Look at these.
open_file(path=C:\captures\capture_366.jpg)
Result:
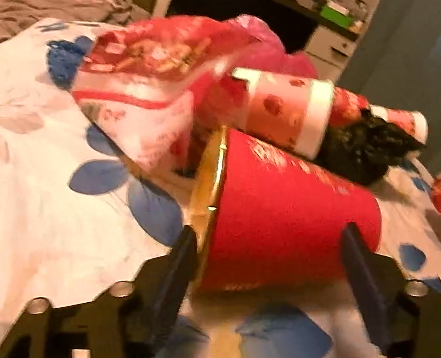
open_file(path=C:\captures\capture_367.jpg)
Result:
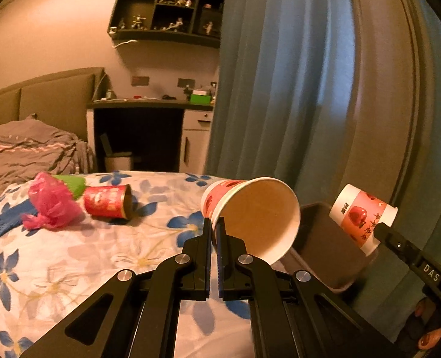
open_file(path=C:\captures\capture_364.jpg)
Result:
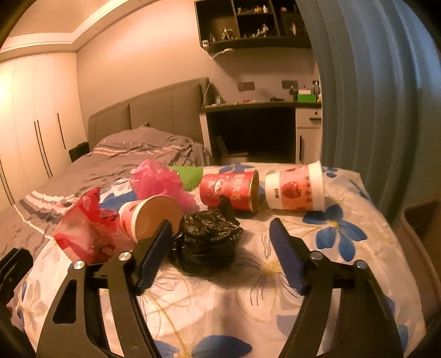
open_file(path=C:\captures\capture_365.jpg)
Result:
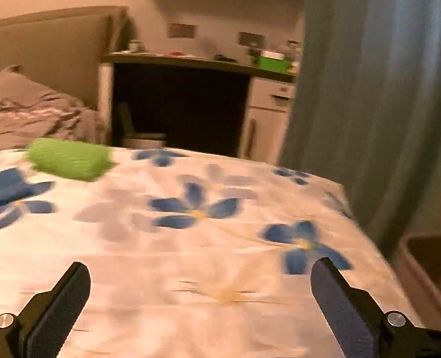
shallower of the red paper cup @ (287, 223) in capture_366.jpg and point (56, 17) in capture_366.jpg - The red paper cup @ (287, 223) in capture_366.jpg.
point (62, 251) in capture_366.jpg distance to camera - 13.1 cm.
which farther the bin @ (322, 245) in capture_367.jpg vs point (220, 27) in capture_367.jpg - Point (220, 27) in capture_367.jpg.
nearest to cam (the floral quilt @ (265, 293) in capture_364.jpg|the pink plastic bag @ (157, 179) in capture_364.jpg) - The floral quilt.
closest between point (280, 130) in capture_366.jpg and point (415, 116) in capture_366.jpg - Point (280, 130) in capture_366.jpg.
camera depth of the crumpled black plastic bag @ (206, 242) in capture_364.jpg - 12.6 cm.
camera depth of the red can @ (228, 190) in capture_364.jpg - 23.5 cm.
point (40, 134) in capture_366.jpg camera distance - 17.4 cm.
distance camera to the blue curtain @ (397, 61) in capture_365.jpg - 58.2 cm.
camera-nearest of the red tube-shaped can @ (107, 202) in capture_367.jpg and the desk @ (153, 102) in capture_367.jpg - The red tube-shaped can.
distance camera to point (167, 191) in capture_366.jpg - 17.9 cm.
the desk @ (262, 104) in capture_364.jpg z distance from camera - 110.1 cm.
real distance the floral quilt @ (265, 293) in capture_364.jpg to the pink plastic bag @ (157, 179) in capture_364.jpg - 20.1 cm.
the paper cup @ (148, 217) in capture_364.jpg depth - 16.8 cm.
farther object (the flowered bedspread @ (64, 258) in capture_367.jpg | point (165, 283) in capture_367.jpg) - The flowered bedspread @ (64, 258) in capture_367.jpg.
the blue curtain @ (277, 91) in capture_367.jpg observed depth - 68.0 cm.
